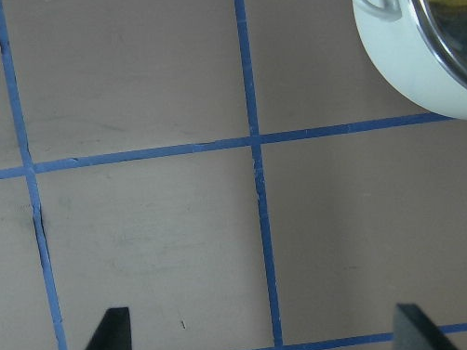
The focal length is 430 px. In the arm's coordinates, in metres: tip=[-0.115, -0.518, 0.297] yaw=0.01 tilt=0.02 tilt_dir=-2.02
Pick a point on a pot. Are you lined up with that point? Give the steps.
Pot: at (409, 57)
Spot straight below the gripper: (239, 180)
Offset right in the picture ≈ 0.132 m
Offset up in the picture ≈ 0.116 m
Picture right, in the arm's axes = (cos(yaw), sin(yaw)) = (cos(0.01), sin(0.01)) = (1.000, 0.010)
Picture up, in the arm's axes = (-sin(yaw), cos(yaw)) = (-0.010, 1.000)
Move = offset right × picture right + offset up × picture up = 0.132 × (1.000, 0.010) + 0.116 × (-0.010, 1.000) = (0.131, 0.117) m
New position = tip + move = (-0.115, -0.518) + (0.131, 0.117) = (0.016, -0.401) m
Length of the move = √(0.131² + 0.117²) = 0.176 m
Lined up (within 0.02 m)? 0.176 ≥ 0.02, so no
